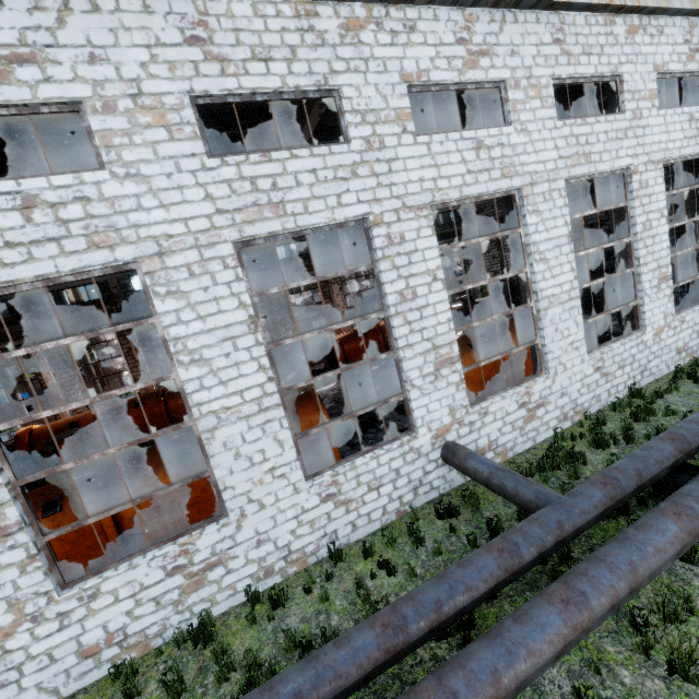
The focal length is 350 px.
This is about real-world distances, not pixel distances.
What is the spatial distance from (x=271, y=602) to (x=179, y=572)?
1.83 metres

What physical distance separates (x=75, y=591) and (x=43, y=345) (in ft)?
14.0

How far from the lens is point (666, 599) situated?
495 centimetres

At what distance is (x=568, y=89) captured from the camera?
15.1 m

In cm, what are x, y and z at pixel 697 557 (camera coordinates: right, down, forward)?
(569, 340, 572)

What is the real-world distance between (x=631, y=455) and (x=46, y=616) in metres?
10.7

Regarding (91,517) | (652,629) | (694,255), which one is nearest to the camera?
(652,629)

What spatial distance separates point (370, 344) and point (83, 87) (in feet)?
61.5

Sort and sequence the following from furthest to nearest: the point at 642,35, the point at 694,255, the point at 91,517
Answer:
1. the point at 694,255
2. the point at 642,35
3. the point at 91,517

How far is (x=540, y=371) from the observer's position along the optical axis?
33.2 ft

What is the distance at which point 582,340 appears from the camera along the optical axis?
10336 millimetres

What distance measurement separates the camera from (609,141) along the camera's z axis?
10094 millimetres

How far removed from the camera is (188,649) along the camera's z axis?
641 cm

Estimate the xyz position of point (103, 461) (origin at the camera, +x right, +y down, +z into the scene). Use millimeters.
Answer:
(-9783, 4447, 13883)

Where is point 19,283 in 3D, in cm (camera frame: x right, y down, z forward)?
(-514, -103, 543)

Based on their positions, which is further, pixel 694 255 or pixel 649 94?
pixel 694 255

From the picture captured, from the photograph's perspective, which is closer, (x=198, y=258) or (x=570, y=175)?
(x=198, y=258)

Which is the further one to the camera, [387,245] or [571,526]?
[387,245]

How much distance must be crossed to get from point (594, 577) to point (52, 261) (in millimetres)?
9057

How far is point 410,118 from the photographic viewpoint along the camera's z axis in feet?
25.2

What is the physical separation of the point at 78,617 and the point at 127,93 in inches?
352

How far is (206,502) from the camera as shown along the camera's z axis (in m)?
9.48

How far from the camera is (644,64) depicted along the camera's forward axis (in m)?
10.4
